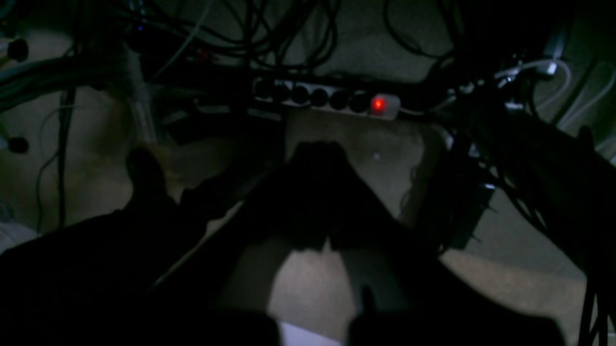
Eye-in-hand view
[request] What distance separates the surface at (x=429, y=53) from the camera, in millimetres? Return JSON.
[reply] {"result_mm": 201}
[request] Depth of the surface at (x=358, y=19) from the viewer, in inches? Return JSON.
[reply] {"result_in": 8.1}
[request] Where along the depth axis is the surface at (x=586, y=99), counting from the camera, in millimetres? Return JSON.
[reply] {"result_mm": 192}
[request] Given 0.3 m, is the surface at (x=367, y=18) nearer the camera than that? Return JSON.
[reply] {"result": true}
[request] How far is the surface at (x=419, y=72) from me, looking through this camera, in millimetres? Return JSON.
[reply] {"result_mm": 209}
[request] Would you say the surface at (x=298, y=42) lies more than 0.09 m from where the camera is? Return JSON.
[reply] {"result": true}
